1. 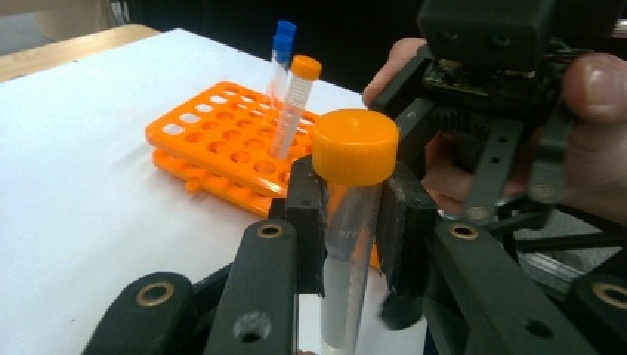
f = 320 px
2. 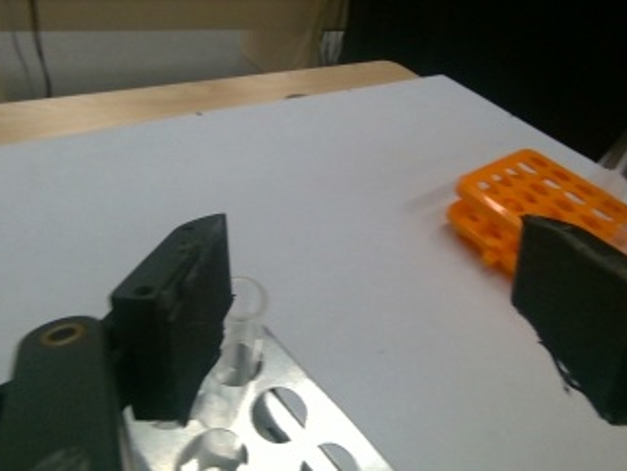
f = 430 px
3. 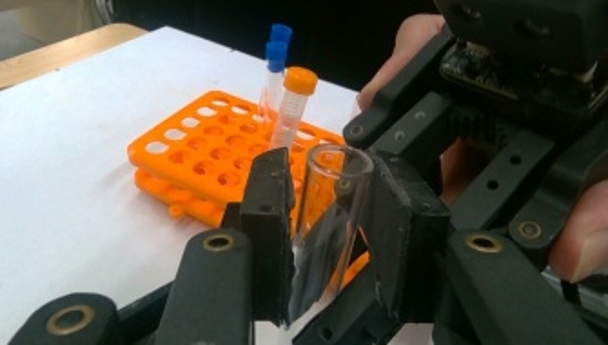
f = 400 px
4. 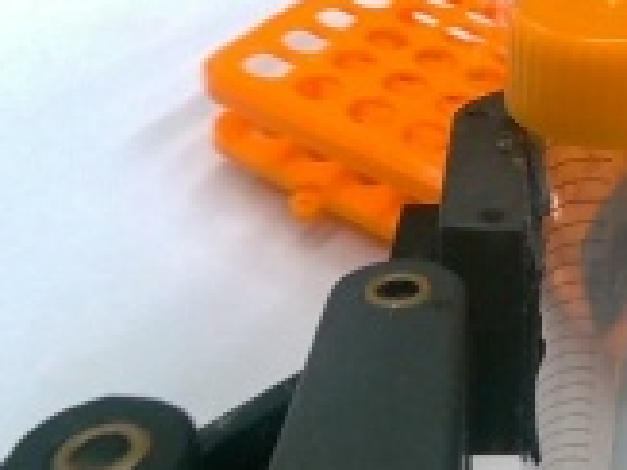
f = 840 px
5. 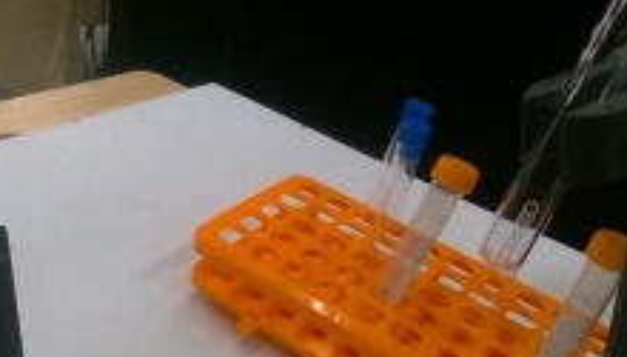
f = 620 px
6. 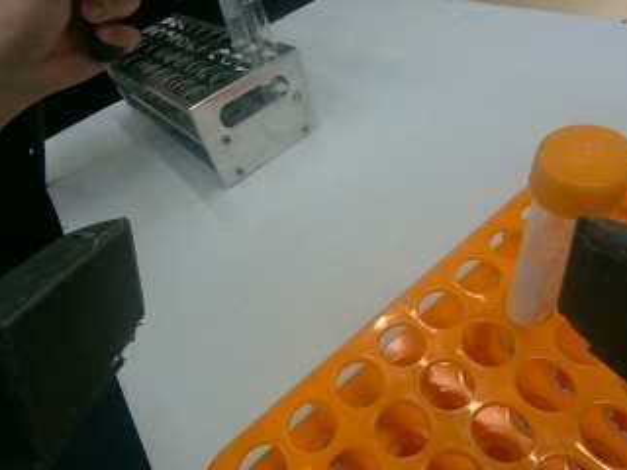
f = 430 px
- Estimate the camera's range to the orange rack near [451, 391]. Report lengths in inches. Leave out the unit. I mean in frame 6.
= 6.0
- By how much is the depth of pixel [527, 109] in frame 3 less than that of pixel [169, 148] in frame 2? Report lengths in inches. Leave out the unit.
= 9.4
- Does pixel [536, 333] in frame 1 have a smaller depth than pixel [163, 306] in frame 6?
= yes
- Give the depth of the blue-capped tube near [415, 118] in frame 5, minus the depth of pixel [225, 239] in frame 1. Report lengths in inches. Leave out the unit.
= 4.6
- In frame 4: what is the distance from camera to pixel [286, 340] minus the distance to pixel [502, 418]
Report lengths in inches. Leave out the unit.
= 7.9
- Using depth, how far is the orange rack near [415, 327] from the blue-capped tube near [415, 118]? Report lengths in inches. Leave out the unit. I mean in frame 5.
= 4.9
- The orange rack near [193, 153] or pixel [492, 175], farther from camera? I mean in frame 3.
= orange rack near [193, 153]
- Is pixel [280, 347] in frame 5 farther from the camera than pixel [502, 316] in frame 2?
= yes
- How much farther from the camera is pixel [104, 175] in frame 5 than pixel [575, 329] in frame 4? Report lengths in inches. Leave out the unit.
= 15.0
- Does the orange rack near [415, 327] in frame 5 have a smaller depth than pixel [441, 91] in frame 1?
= no
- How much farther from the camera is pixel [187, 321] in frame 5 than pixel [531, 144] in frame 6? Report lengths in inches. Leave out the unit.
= 2.4
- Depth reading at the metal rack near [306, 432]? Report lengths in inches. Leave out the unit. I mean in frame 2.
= 5.2
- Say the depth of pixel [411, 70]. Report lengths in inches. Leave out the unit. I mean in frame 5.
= 48.3
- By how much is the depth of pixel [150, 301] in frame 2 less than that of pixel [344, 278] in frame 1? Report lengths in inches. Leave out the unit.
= 1.6
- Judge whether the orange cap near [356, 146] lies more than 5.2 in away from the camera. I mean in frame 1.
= no
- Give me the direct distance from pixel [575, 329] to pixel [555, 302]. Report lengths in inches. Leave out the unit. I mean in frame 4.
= 0.2
